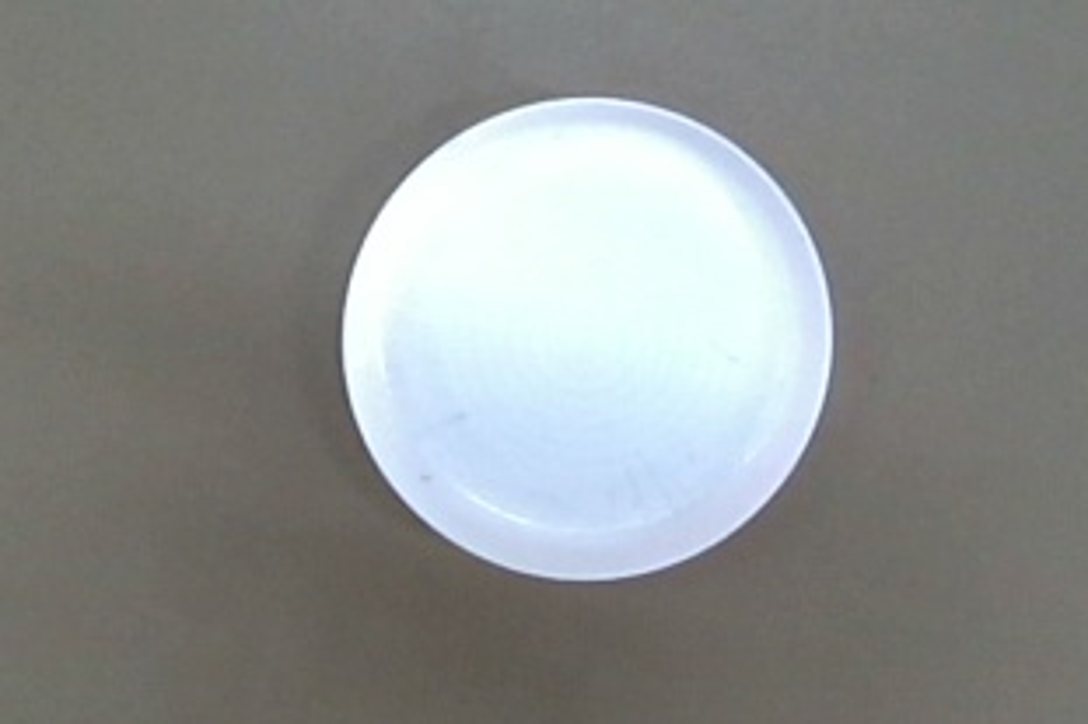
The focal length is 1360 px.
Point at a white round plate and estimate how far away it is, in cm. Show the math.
Pixel: (585, 327)
Edges: (416, 510), (757, 169)
Span in pixels = √((757 − 416)² + (510 − 169)²) = 482 px
Real span ≈ 18.4 cm
Depth = focal length × real span / span in pixels = 1360 × 18.4 / 482 = 51.9 cm
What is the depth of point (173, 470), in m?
0.538
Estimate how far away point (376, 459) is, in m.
0.520
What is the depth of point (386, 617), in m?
0.546
